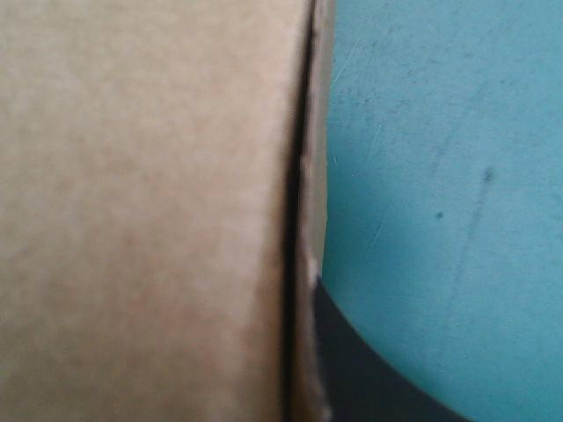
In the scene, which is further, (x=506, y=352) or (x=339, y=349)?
(x=506, y=352)

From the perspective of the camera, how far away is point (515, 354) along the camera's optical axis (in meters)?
0.264

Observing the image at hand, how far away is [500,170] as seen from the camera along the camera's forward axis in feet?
0.876

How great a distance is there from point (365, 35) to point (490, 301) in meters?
0.184

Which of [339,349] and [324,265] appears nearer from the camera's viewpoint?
[339,349]

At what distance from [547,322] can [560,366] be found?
1.05 inches

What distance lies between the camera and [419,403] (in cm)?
6.5

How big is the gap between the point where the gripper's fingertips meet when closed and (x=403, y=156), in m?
0.181

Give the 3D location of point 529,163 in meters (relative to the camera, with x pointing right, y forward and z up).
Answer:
(0.149, 0.264, 0.017)

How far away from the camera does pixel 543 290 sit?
0.857 ft

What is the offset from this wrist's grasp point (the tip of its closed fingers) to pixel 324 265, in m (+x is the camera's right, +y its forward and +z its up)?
(0.027, 0.165, -0.018)

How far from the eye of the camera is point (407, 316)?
276 mm

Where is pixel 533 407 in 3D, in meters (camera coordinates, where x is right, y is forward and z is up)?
(0.151, 0.261, -0.130)

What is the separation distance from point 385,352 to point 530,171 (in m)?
0.143

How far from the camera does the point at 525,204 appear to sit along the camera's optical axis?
0.264 m

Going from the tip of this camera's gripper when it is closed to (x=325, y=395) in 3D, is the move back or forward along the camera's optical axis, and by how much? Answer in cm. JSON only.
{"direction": "back", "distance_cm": 5.5}

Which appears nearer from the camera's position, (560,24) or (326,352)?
(326,352)

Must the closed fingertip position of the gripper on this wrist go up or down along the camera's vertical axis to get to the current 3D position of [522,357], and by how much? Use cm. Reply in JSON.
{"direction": "down", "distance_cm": 6.8}

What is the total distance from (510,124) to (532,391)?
161 millimetres

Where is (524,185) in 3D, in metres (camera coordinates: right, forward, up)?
(0.147, 0.264, 0.003)

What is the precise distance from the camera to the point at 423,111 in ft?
0.904

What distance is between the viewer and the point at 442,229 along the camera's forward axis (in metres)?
0.272

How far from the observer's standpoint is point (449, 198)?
0.892 ft

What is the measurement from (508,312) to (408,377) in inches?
2.87

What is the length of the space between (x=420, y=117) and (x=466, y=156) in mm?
37
